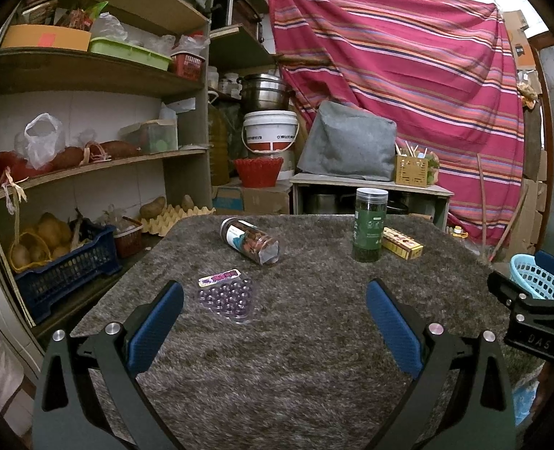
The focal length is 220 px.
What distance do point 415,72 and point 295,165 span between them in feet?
3.20

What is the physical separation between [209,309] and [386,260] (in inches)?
12.58

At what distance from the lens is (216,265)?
0.39 meters

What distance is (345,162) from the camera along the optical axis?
3.271ft

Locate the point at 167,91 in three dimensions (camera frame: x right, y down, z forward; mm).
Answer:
(-468, -569, 745)

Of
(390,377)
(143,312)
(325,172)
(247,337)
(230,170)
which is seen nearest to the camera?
(143,312)

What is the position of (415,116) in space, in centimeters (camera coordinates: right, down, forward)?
(82.4, -63.6, 102.6)

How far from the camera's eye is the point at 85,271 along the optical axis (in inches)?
15.50

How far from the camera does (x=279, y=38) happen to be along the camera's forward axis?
1.08 meters

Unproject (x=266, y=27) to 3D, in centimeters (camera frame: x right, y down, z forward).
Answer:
(-6.4, -133.5, 107.1)

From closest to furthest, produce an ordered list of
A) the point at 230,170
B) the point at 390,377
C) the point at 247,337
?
1. the point at 390,377
2. the point at 247,337
3. the point at 230,170

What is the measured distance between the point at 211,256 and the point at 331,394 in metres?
0.33

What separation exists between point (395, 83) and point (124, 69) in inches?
53.15

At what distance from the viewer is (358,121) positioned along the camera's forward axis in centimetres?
91.0

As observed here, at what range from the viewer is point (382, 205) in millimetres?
357

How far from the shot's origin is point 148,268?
1.186 feet

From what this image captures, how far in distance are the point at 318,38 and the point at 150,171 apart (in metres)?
1.23

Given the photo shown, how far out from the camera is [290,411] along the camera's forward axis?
5.55 inches

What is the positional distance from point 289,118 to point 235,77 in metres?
0.51

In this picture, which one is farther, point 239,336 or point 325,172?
point 325,172

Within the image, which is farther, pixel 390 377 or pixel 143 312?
pixel 390 377

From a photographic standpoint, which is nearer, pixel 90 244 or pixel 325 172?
pixel 90 244

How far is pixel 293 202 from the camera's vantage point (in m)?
1.02
